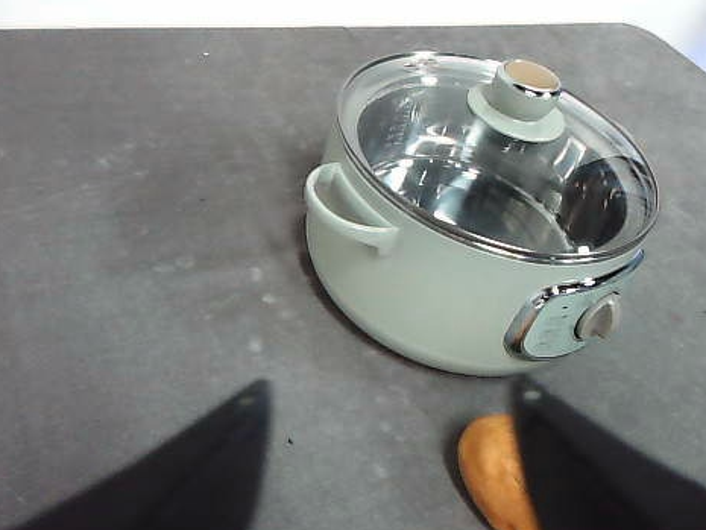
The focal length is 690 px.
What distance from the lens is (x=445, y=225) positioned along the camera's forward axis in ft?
1.335

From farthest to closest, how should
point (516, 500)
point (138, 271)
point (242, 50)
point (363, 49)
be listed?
1. point (363, 49)
2. point (242, 50)
3. point (138, 271)
4. point (516, 500)

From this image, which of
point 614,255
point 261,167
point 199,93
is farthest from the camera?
point 199,93

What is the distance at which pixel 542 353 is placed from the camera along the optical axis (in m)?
0.454

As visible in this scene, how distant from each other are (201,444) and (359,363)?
1.313ft

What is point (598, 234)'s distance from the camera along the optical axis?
501 millimetres

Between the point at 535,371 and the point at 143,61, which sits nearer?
the point at 535,371

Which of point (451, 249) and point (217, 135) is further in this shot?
point (217, 135)

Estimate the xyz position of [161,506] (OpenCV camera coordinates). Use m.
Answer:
(-0.023, 0.029, 0.086)

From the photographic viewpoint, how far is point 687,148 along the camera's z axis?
0.831 metres

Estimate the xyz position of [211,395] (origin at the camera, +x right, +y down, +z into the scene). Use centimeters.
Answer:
(-9.2, 8.5, 45.5)

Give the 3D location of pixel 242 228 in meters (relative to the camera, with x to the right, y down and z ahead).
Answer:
(-0.091, -0.030, 0.574)

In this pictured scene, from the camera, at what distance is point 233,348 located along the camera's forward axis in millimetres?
486

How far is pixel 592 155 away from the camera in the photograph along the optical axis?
540 millimetres

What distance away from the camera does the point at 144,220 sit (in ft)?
1.826

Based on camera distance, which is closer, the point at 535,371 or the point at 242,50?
the point at 535,371

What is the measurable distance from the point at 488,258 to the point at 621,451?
310 millimetres

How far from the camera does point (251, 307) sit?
515mm

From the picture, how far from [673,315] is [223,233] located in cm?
40.0

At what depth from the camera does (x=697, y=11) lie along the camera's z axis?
116.4 centimetres

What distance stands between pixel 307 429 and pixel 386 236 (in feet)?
0.452

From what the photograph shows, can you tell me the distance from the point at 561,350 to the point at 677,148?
1.612ft

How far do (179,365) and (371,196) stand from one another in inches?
6.73
